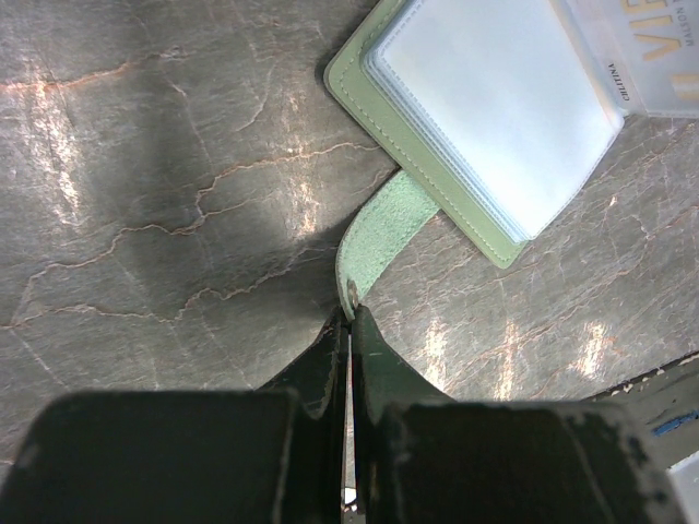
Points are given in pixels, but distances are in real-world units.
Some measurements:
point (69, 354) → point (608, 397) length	28.3 cm
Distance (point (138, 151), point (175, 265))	3.3 cm
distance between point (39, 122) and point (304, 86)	6.5 cm
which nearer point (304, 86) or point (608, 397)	point (304, 86)
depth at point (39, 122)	9.8 cm
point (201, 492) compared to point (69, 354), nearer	point (201, 492)
